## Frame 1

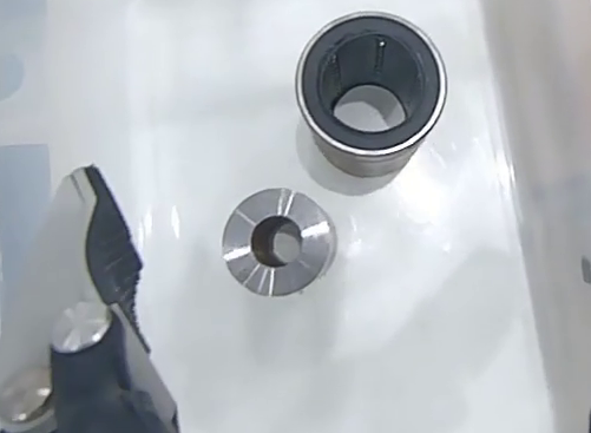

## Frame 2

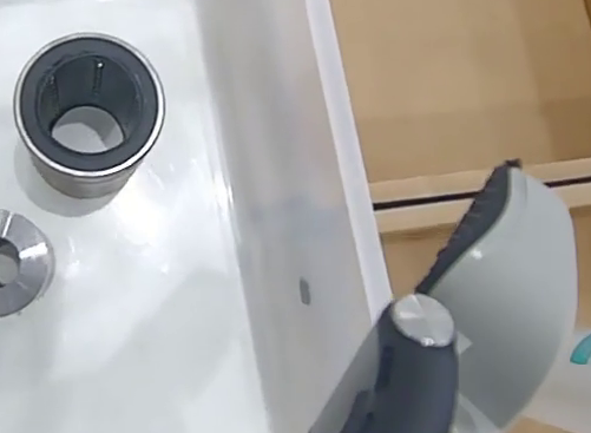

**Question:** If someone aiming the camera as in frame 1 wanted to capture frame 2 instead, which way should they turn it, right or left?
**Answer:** Right.

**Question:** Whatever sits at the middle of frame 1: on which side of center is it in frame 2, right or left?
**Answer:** Left.

